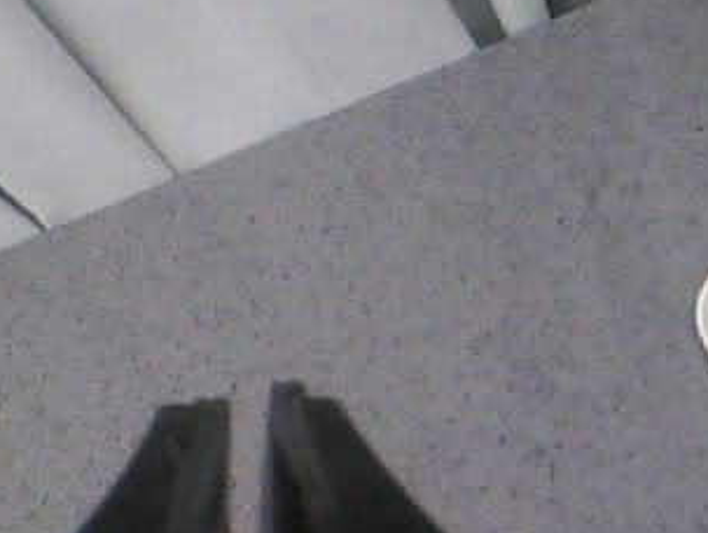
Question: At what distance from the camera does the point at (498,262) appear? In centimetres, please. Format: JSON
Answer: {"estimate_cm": 56.4}

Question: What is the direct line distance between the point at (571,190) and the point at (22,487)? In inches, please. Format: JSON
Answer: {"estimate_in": 12.4}

